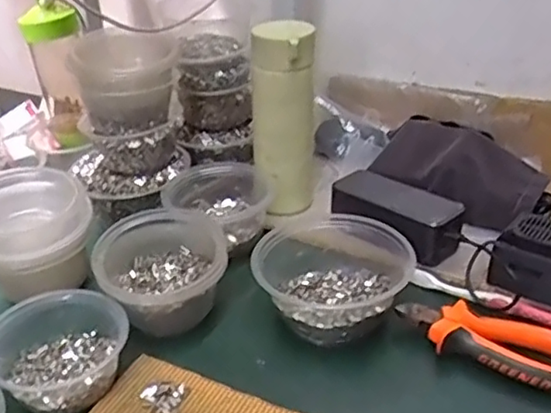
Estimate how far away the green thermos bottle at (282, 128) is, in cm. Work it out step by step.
Edges: (282, 19), (282, 215)
Physical span ≈ 20.7 cm
Apparent span = 215 − 19 = 196 px
Focal length ≈ 610 px
Distance = focal length × physical span ÷ apparent span = 610 × 20.7 ÷ 196 = 64.4 cm
